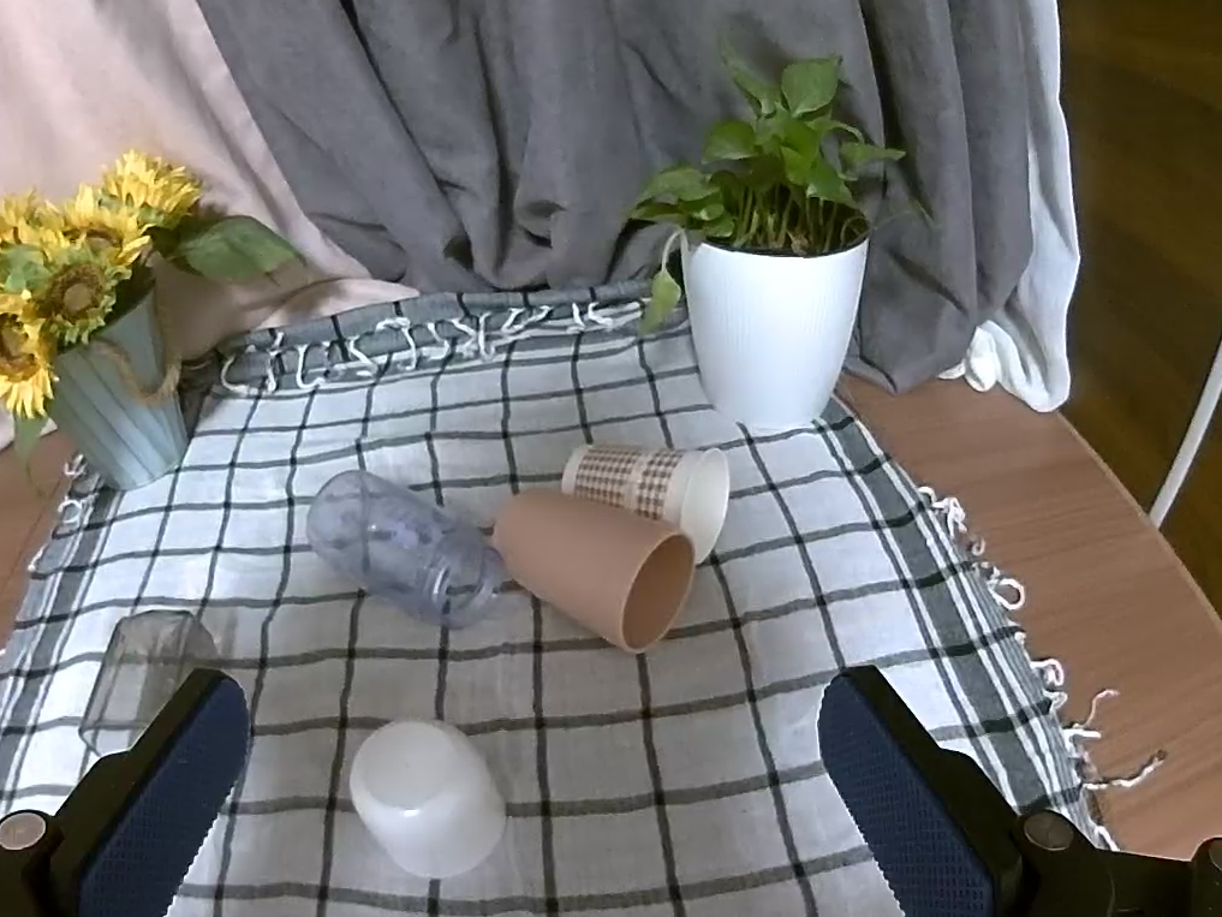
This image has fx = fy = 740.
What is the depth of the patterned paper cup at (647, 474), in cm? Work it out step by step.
True size ≈ 9.8 cm
Edges: (591, 445), (725, 515)
Size in pixels = sqrt((725 - 591)^2 + (515 - 445)^2) = 151 px
Depth = focal length * true size / size in pixels = 740 * 9.8 / 151 = 48.0 cm
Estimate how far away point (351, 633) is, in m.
0.449
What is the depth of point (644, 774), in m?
0.354
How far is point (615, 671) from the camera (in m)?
0.408
